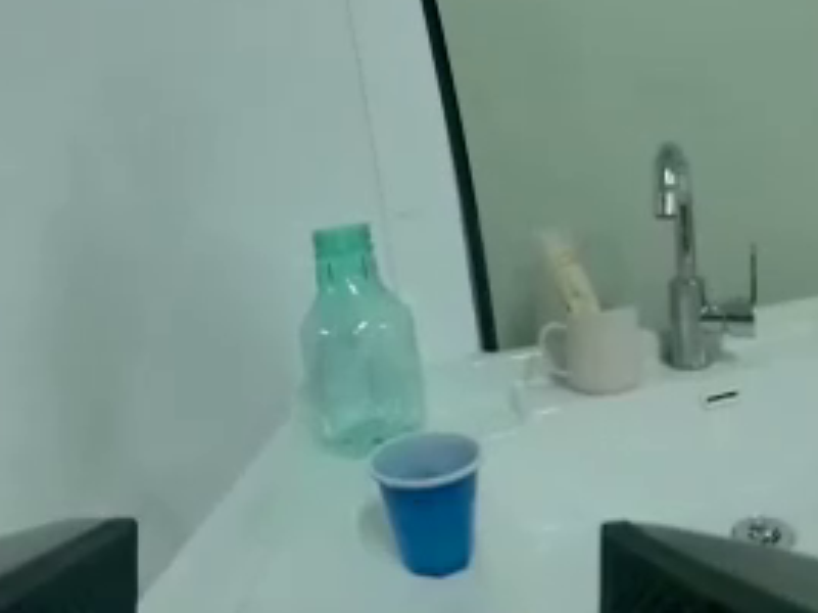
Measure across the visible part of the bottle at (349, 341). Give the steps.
True size ≈ 12.0 cm
Edge pixels: (301, 341), (415, 341)
Apparent size = 415 - 301 = 114 px
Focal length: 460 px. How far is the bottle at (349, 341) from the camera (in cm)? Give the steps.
Depth = focal length * true size / apparent size = 460 * 12.0 / 114 = 48.4 cm
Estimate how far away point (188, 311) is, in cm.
66.9
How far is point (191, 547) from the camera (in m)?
0.302
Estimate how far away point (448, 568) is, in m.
0.264
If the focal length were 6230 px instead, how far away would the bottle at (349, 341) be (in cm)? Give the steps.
Depth = focal length * true size / apparent size = 6230 * 12.0 / 114 = 655.8 cm
